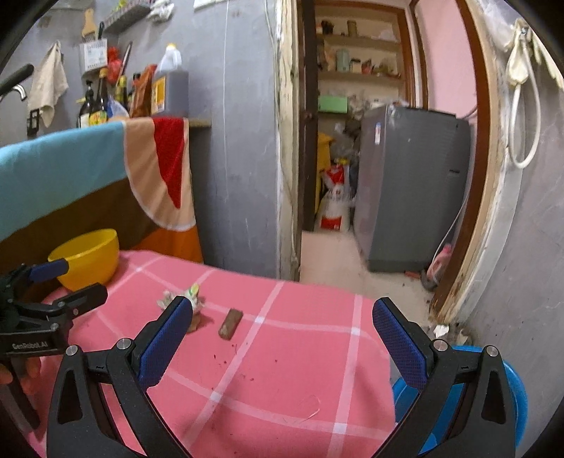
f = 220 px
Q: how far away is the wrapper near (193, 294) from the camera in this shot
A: approx. 22.1cm
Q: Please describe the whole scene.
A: Black gripper fingers reach over a pink surface with pale lines, where a small brown item and some crumpled pieces lie near a yellow bowl. Bottles stand on the left above a colourful hanging cloth, against a grey wall. A wooden-framed doorway leads to another area with shelves and a grey fridge, and a blue tub sits at the lower right.
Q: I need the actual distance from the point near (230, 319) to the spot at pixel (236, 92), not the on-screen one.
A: approx. 55.4cm
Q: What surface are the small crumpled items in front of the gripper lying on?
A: They are lying on a pink surface with a pale grid of lines.
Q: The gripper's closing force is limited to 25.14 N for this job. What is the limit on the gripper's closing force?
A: 25.14 N
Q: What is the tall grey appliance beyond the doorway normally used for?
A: Keeping food cold
